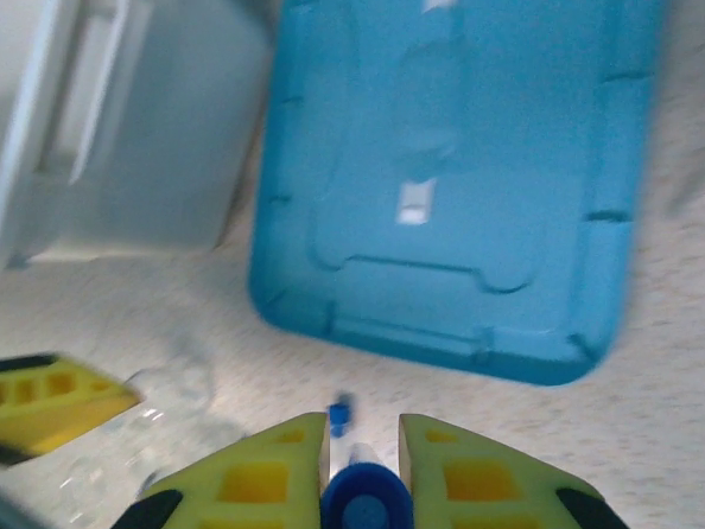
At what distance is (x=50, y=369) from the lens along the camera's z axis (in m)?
0.193

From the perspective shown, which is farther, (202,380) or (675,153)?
(202,380)

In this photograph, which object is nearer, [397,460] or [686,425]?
[686,425]

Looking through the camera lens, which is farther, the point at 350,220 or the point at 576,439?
the point at 350,220

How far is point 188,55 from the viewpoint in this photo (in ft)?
0.938

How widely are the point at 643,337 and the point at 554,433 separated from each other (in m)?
0.071

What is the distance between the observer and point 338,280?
1.057 feet

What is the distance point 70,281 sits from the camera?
1.606 ft

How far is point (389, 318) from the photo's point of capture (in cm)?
30.2

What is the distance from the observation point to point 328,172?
1.089 ft

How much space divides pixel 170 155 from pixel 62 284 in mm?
286

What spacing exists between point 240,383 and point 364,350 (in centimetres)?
12.4

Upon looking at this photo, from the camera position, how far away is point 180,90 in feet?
0.956

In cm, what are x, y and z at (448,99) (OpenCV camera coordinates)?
(6.0, -10.4, 29.1)

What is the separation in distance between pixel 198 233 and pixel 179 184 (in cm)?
4.7

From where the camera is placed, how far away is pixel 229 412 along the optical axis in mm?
371

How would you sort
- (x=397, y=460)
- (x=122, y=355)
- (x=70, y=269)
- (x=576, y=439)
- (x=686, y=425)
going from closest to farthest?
(x=686, y=425) → (x=576, y=439) → (x=397, y=460) → (x=122, y=355) → (x=70, y=269)

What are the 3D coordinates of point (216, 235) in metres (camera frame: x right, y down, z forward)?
(-0.109, -0.023, 0.375)

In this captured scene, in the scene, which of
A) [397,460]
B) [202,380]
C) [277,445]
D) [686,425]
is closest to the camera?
[277,445]

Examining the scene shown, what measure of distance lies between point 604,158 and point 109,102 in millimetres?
254

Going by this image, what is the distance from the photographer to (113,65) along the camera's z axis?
0.220 metres

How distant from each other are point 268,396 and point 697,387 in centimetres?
27.0

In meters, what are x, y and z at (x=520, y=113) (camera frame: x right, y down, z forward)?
(0.098, -0.088, 0.269)
